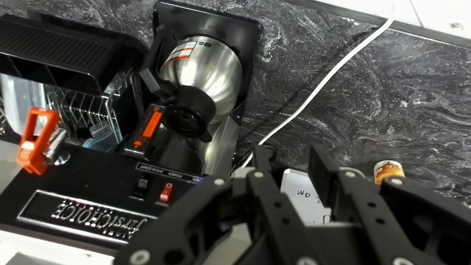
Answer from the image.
Q: Give an estimate of the overall length of the orange-handled tap. (Unit: centimetres) Leave out the unit.
A: 6.5
Q: What's the distance to the dark counter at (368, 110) from the camera position, in centimetres? Leave out the unit.
A: 64.3
